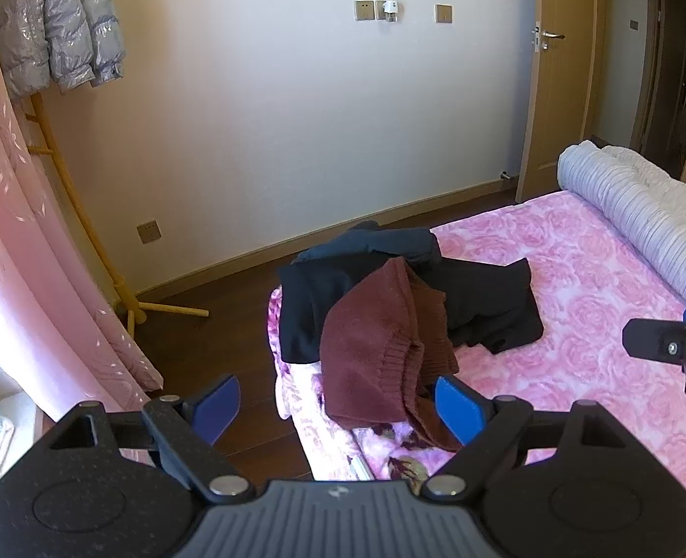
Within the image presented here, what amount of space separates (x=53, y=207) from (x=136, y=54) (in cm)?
58.2

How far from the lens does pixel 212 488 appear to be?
0.059 meters

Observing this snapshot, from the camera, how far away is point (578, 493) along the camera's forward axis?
0.169ft

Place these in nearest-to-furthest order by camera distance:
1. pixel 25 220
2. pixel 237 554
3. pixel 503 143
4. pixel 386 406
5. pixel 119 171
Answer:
pixel 237 554 < pixel 386 406 < pixel 25 220 < pixel 119 171 < pixel 503 143

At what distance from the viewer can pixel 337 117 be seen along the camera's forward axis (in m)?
1.302

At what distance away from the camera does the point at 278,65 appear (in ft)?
3.613

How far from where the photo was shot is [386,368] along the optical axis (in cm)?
39.3

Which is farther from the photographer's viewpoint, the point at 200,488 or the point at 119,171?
the point at 119,171

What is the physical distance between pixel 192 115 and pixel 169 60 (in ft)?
0.701

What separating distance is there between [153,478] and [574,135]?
7.392 ft

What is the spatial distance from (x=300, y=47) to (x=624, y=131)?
199.5 cm

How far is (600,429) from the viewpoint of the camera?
0.074 m

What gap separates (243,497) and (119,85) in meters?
1.268

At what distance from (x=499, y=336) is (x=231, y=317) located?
1.065m

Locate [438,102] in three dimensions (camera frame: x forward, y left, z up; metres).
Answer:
(1.420, -0.401, 0.749)

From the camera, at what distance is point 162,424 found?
0.079 m

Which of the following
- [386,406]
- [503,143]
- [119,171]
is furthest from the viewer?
[503,143]

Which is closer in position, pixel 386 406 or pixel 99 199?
pixel 386 406

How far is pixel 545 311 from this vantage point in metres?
0.598

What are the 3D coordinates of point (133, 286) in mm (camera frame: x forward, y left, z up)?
(1350, 851, -22)

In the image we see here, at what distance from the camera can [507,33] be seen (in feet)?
4.309

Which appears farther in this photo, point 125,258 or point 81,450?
point 125,258

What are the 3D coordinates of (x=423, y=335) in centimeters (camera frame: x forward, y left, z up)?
(43.4, -9.6, -6.7)
